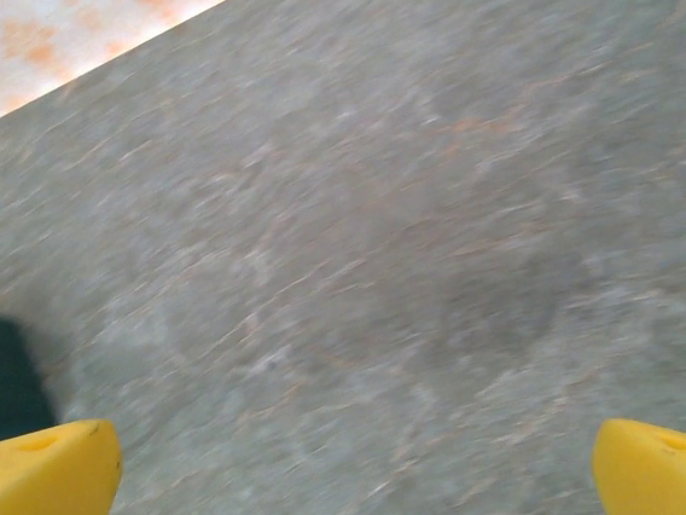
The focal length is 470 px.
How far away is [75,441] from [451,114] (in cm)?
27.6

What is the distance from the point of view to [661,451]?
7.4 centimetres

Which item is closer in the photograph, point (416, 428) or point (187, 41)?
point (416, 428)

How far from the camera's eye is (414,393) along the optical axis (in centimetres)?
23.3

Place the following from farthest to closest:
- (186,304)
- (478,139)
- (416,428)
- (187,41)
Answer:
(187,41) → (186,304) → (478,139) → (416,428)

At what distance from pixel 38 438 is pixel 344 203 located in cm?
23.3

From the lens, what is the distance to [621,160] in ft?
0.807

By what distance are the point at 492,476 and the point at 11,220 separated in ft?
1.465

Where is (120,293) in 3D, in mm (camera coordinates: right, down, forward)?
(-158, 25, 338)

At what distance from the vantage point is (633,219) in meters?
0.231

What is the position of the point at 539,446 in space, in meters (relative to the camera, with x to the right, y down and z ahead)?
(0.086, 0.083, 0.203)

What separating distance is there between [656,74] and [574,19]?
68 mm

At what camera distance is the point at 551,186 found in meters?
0.254

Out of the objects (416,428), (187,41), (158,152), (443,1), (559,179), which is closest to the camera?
(416,428)

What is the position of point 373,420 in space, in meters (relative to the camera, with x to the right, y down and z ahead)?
(0.015, 0.081, 0.234)

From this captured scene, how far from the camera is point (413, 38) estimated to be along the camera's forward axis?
34.3cm

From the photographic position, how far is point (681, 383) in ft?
0.636

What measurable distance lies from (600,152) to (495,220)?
6.7 centimetres

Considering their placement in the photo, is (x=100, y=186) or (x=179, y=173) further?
(x=100, y=186)

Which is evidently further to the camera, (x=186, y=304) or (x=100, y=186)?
(x=100, y=186)

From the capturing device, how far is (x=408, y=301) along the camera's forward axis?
255mm

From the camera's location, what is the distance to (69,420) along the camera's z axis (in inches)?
11.98

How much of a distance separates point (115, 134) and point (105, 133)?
14 mm
